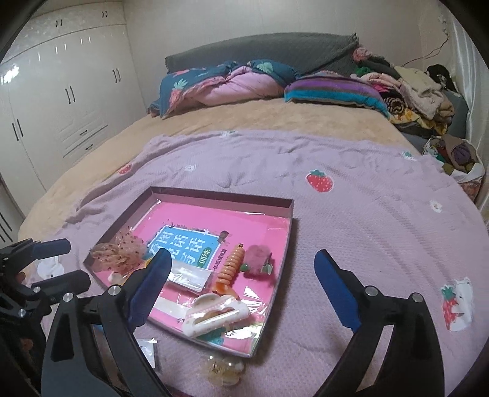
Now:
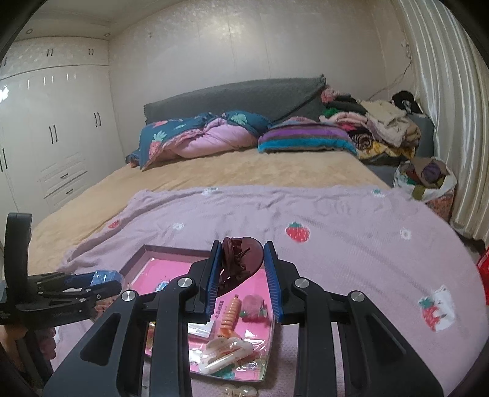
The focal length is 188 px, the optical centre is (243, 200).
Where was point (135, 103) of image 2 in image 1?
[156, 57]
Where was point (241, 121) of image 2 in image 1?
[267, 69]
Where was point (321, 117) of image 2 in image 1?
[352, 75]
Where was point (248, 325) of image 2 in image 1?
[249, 282]
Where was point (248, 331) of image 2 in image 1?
[248, 289]
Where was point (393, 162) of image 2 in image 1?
[424, 134]
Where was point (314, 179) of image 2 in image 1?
[342, 131]
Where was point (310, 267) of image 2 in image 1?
[330, 220]
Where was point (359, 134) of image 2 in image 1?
[392, 98]
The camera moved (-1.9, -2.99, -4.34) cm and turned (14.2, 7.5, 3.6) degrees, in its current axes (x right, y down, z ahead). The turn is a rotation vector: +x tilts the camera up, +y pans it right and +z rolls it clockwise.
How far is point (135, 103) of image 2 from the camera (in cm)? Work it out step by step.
Same point in image 1: (156, 57)
Lens distortion: too large to triangulate
Depth ≈ 208.9 cm
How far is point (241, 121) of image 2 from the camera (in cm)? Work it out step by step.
Same point in image 1: (267, 69)
Lens distortion: too large to triangulate
Depth ≈ 121.2 cm
